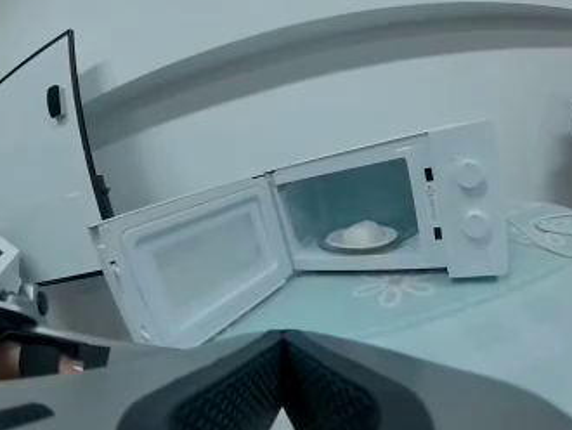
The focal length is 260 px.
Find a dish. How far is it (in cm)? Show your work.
Position in the image: (363, 238)
Opposite edges: (326, 235), (396, 235)
Size in pixels = 396 - 326 = 70 px
Real size ~ 15.3 cm
Distance = focal length * real size / size in pixels = 260 * 15.3 / 70 = 56.8 cm
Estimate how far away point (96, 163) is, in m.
1.058
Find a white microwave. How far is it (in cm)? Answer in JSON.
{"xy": [472, 207], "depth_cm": 33.5}
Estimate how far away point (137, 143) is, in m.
1.029
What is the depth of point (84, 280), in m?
0.876
